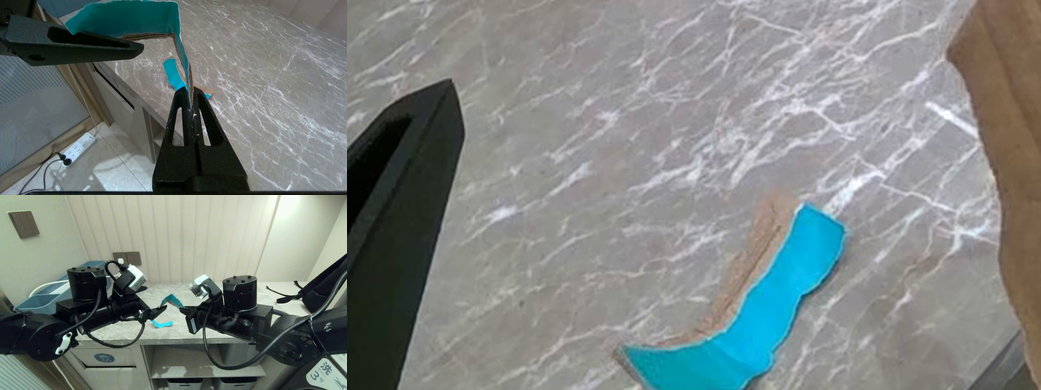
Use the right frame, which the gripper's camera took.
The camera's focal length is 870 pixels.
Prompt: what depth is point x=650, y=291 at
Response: ~37.1 centimetres.

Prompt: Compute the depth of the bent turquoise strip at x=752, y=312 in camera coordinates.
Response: ~34.4 centimetres.

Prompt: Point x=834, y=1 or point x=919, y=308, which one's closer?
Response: Point x=919, y=308.

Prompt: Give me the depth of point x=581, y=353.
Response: ~36.6 centimetres.

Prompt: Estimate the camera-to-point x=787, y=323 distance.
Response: ~33.8 centimetres.

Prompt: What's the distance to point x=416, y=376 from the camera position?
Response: ~38.9 centimetres.

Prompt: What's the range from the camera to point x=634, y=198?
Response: ~40.0 centimetres.

